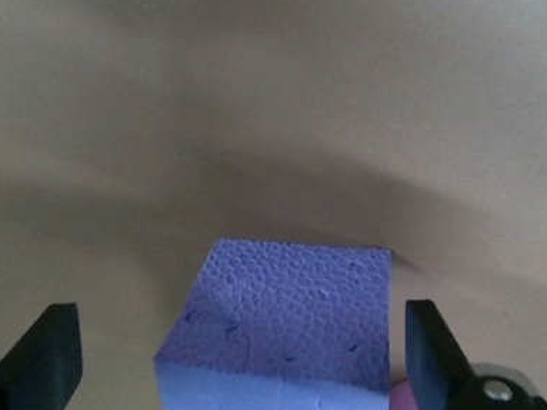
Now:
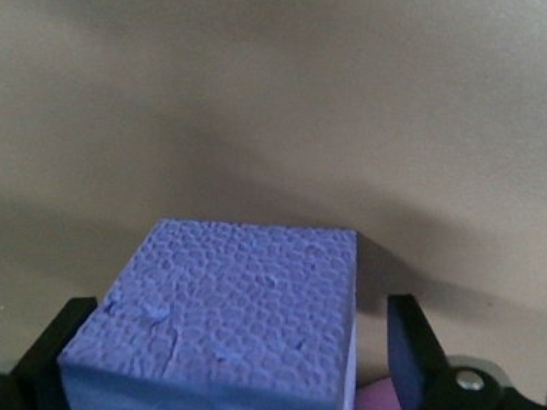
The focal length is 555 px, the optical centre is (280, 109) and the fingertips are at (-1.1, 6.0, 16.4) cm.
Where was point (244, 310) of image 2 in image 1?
[303, 319]
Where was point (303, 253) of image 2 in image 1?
[347, 270]
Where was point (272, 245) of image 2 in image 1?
[319, 262]
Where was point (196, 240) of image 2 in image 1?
[252, 258]
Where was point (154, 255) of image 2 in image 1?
[218, 270]
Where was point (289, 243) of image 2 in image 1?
[333, 261]
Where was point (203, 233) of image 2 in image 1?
[257, 252]
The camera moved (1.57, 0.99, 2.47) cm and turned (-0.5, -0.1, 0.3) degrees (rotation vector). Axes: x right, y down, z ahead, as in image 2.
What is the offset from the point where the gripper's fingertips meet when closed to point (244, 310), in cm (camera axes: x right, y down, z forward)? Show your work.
Match in image 1: (303, 319)
Lens distortion: small
Without the rotation = (303, 319) rotated by (0.5, 0.1, -0.3) degrees = (305, 313)
Shift in x = 305 - 244 = 61 px
Pixels from centre = 305 - 280 = 25 px
Depth = (focal length * move right - pixels from centre * move ahead) / shift = (555 * 1.57 - 25 * 2.47) / 61 = (871.35 - 61.75) / 61 = 809.6 / 61 = 13.3 cm
Right of the camera = (x - centre x) * depth / focal length = (244 - 280) * 13.3 / 555 = -0.9 cm
Down from the camera = (y - centre y) * depth / focal length = (310 - 109) * 13.3 / 555 = 4.8 cm
From the fingertips = (right, down, depth) - fingertips = (-0.9, 4.8, 13.3) - (-1.1, 6.0, 16.4) = (0.2, -1.2, -3.1) cm
Between the fingers? maybe
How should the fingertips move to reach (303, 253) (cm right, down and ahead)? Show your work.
Match in image 1: (347, 270)
Lens distortion: small
Without the rotation = (347, 270) rotated by (0.5, 0.1, -0.3) degrees = (349, 264)
Shift in x = 349 - 303 = 46 px
Pixels from centre = 349 - 280 = 69 px
Depth = (focal length * move right - pixels from centre * move ahead) / shift = (555 * 1.57 - 69 * 2.47) / 46 = (871.35 - 170.43) / 46 = 700.92 / 46 = 15.2 cm
Right of the camera = (x - centre x) * depth / focal length = (303 - 280) * 15.2 / 555 = 0.6 cm
Down from the camera = (y - centre y) * depth / focal length = (253 - 109) * 15.2 / 555 = 3.9 cm
From the fingertips = (right, down, depth) - fingertips = (0.6, 3.9, 15.2) - (-1.1, 6.0, 16.4) = (1.7, -2.1, -1.2) cm
Between the fingers? no
